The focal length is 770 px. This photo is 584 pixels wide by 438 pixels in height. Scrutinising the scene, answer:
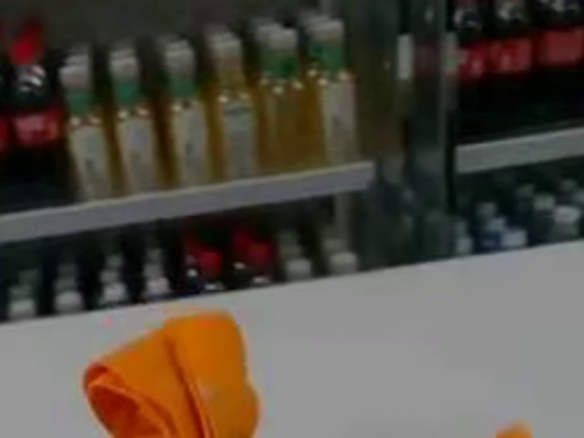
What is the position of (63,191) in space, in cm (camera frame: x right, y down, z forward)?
(-33.5, -4.2, 109.2)

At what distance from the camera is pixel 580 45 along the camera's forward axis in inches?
46.89

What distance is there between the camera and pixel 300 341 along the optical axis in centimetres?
52.8

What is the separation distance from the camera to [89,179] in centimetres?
108.7

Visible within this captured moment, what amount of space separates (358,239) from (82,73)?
1.699 feet

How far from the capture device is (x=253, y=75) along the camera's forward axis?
1.144 metres

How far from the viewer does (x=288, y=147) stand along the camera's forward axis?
1.148 metres

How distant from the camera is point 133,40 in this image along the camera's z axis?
120.8cm

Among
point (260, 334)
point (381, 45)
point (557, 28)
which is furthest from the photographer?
point (557, 28)

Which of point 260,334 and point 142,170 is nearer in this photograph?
point 260,334

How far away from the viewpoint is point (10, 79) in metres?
1.051

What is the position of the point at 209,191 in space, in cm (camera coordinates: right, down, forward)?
(-12.2, -3.9, 110.6)

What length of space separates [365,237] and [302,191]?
163mm

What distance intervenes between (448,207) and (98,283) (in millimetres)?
556

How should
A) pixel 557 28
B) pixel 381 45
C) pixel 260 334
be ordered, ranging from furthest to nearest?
pixel 557 28, pixel 381 45, pixel 260 334

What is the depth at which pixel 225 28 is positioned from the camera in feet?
3.958

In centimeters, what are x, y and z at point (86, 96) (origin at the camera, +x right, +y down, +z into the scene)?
(-29.0, -17.3, 106.2)

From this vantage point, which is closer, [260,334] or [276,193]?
[260,334]

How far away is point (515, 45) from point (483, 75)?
0.059 metres

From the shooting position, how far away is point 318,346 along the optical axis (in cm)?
52.1

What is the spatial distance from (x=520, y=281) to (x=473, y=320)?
0.070 metres

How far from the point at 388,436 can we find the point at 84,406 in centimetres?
18.6

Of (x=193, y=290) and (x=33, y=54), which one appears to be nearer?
(x=33, y=54)
